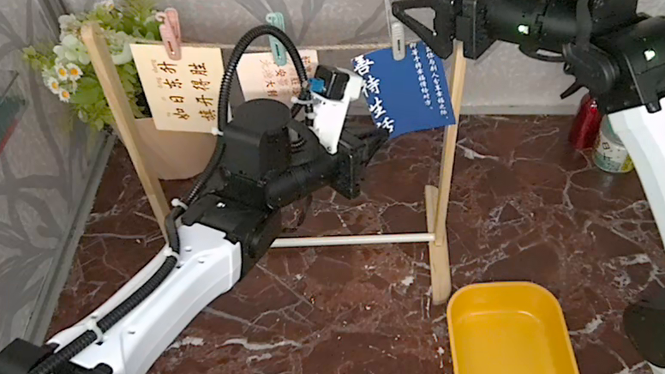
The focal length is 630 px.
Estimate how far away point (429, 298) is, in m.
0.975
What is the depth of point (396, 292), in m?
0.984
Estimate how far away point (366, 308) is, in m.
0.966
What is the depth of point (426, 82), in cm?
74.5
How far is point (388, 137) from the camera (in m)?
0.793
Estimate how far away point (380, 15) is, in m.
1.109
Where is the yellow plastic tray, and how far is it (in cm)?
(515, 329), 94.5 cm
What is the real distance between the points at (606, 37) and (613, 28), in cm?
3.6
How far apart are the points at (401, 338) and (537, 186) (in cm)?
38.0
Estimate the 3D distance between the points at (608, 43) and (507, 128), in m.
0.710
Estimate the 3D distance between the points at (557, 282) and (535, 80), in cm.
42.1
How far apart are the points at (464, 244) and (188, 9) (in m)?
0.619
